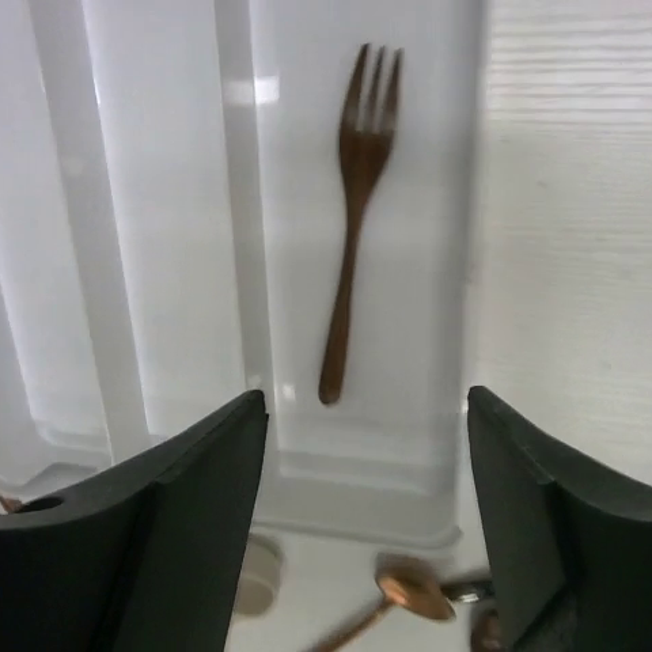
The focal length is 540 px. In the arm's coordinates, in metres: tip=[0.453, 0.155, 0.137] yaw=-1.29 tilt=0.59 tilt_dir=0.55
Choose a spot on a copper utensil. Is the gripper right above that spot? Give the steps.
Copper utensil: at (366, 135)
Spot straight below the gripper: (417, 300)
Offset right in the picture: about -0.020 m
Offset up in the picture: about 0.074 m
Picture right, in the arm's axes = (cos(yaw), sin(yaw)) = (cos(-1.29), sin(-1.29)) = (0.277, -0.961)
Picture up, in the arm's axes = (-sin(yaw), cos(yaw)) = (0.961, 0.277)
Move = offset right * picture right + offset up * picture up = -0.020 * (0.277, -0.961) + 0.074 * (0.961, 0.277) = (0.066, 0.040) m
New position = tip + move = (0.453, 0.155) + (0.066, 0.040) = (0.519, 0.195) m
Length of the move = sqrt(0.066^2 + 0.040^2) = 0.077 m
Lined up (within 0.02 m)? 0.077 >= 0.02, so no
